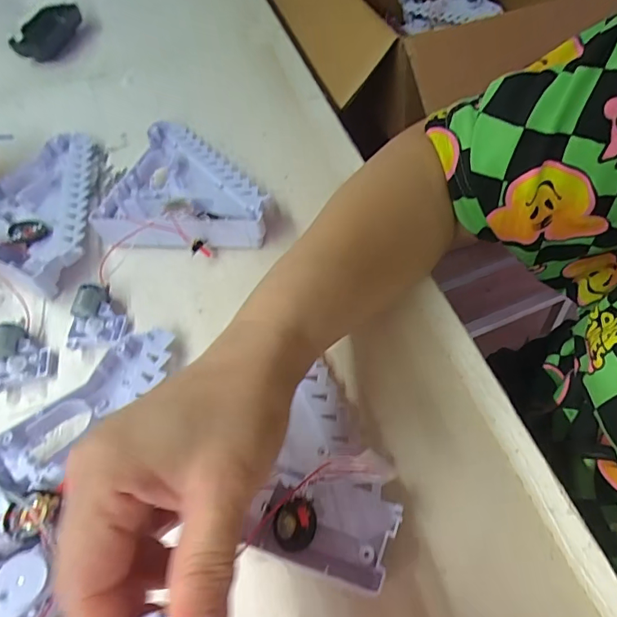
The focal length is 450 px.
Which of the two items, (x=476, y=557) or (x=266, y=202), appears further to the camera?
(x=266, y=202)

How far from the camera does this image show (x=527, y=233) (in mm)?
282

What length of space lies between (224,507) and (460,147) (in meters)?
0.241

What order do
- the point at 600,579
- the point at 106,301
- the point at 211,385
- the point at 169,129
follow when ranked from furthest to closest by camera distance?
the point at 169,129 > the point at 106,301 > the point at 600,579 > the point at 211,385

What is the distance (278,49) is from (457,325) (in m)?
0.416

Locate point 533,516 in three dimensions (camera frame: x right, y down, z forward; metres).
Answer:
(0.119, 0.111, 0.222)

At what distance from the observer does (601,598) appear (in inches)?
7.74

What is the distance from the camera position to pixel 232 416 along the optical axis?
16.3 cm

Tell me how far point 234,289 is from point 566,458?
0.261 metres

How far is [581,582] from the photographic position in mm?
202

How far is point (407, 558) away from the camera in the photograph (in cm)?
21.9

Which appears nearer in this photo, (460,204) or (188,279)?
(460,204)

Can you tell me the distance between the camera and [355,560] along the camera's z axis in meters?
0.215

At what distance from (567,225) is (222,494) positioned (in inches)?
10.01

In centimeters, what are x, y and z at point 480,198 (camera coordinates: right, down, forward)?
(10.9, -6.9, 28.0)

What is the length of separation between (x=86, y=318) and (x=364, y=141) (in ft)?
1.246

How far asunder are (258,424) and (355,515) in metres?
0.096

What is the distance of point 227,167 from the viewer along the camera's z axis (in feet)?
1.358

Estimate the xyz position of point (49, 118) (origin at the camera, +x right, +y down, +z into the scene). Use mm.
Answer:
(-289, -212, 553)

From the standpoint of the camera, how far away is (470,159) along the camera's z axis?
0.887ft

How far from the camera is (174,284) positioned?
357mm

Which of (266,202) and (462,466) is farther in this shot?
(266,202)

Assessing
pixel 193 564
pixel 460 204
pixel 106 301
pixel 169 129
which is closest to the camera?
pixel 193 564
